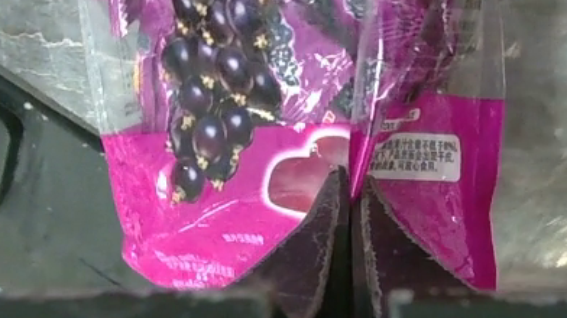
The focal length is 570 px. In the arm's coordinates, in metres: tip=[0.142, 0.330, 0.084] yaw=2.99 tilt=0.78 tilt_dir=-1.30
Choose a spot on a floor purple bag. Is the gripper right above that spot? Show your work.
Floor purple bag: pixel (287, 5)
Going straight down, the gripper lands at: (425, 132)
Gap right in the image: about -0.017 m
Gap up in the image: about 0.047 m
Image right, in the arm's axes = (cos(yaw), sin(yaw)) = (cos(2.99), sin(2.99)) = (-0.989, 0.151)
Image up, in the arm's axes = (-sin(yaw), cos(yaw)) = (-0.151, -0.989)
Move = gap right * image right + gap up * image up = -0.017 * (-0.989, 0.151) + 0.047 * (-0.151, -0.989) = (0.010, -0.049) m
Goal = tip + move = (0.142, 0.330) + (0.010, -0.049) = (0.152, 0.281) m
Distance to move = sqrt(0.010^2 + (-0.049)^2) = 0.050 m
Lined up (within 0.02 m)? 0.050 >= 0.02, so no
